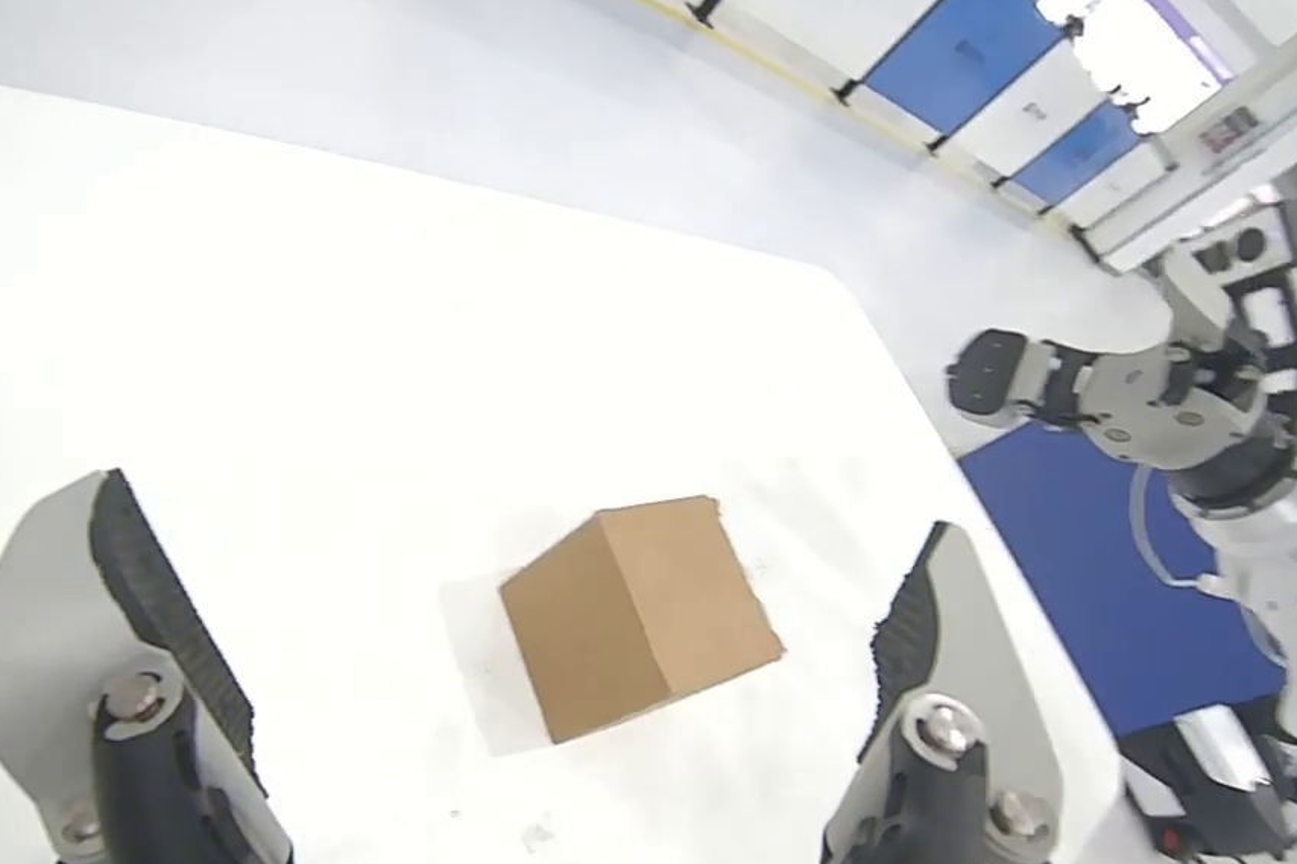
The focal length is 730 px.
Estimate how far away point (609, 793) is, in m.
0.340
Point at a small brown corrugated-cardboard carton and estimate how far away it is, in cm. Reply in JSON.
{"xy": [637, 612], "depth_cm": 29.6}
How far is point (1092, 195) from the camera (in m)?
5.415
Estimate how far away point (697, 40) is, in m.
3.147
